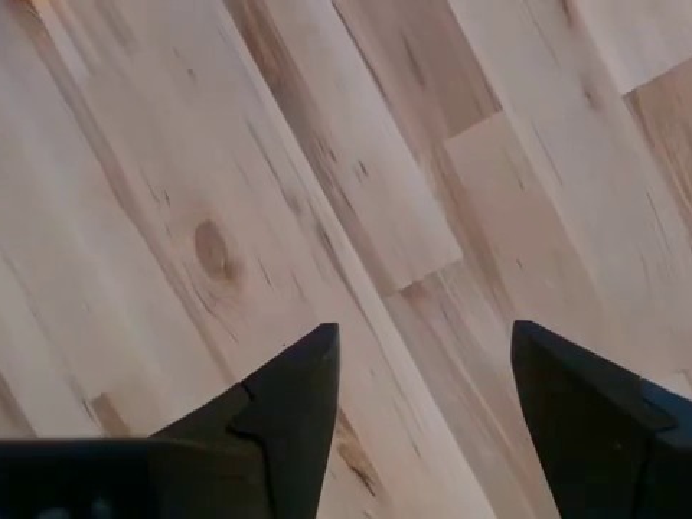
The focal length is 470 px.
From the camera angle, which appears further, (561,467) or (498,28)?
(498,28)

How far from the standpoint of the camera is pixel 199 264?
0.797ft

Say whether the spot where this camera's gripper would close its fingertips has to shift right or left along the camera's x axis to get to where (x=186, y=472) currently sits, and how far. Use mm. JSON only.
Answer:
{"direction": "left", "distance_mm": 34}

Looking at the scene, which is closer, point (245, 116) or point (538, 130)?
point (538, 130)

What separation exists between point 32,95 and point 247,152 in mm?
122

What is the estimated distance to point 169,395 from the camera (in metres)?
0.257

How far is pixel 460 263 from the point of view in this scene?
21.0 cm

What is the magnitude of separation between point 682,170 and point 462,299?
0.107m

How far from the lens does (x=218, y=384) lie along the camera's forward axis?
0.249 m

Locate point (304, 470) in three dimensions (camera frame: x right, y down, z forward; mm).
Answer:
(-7, 35, 78)

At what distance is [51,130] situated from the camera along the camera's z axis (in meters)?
0.254

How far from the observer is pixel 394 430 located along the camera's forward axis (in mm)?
228

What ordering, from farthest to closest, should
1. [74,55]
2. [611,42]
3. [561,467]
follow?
1. [74,55]
2. [611,42]
3. [561,467]

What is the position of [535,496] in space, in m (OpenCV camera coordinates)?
(0.090, 0.113, 0.215)

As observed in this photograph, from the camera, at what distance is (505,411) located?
0.213 metres

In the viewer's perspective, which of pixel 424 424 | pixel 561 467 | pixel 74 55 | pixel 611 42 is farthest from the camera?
pixel 74 55

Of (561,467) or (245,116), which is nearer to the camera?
(561,467)

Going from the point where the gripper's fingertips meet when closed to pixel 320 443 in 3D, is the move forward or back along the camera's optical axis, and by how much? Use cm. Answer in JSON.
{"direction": "back", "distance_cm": 1.9}

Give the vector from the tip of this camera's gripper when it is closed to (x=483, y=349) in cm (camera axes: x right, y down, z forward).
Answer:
(4.4, 2.3, 10.4)

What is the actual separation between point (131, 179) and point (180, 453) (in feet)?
0.761

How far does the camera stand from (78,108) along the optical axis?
249mm

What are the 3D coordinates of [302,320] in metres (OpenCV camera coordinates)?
(-0.021, 0.030, 0.233)

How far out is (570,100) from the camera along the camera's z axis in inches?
7.49

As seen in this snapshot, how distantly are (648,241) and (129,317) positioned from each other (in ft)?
0.839

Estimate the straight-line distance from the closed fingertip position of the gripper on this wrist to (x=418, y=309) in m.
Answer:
0.111

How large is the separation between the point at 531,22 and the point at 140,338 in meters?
0.243

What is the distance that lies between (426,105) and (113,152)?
0.523 feet
